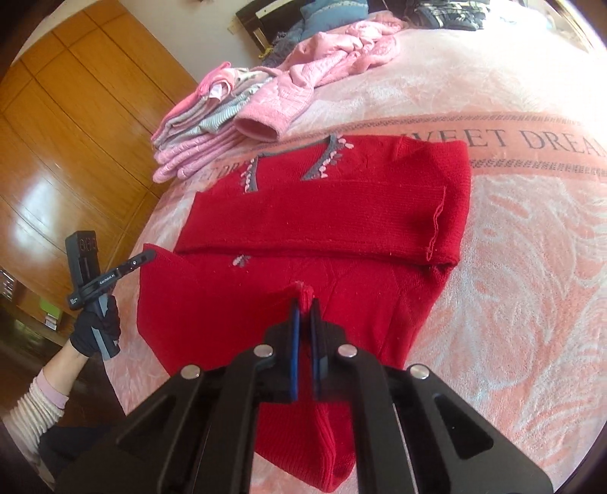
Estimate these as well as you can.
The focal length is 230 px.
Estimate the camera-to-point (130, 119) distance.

approximately 126.5 centimetres

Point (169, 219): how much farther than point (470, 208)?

approximately 36.7 centimetres

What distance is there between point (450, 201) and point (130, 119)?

approximately 214.7 centimetres

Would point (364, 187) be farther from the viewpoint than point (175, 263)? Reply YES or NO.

NO

